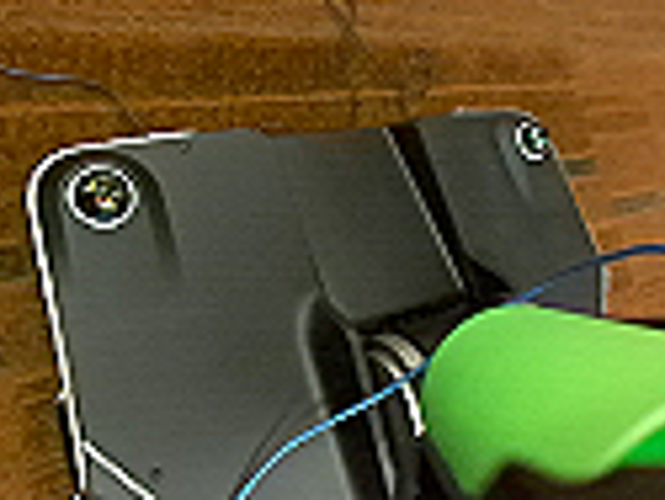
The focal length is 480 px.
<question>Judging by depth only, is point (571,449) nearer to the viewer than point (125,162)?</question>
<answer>yes</answer>
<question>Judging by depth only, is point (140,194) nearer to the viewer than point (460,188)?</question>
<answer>yes</answer>
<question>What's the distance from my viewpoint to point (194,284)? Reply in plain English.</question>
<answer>437 millimetres from the camera.</answer>
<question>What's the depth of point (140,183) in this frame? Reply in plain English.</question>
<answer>Looks like 445 millimetres.</answer>
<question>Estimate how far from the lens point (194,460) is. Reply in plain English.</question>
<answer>393 millimetres.</answer>
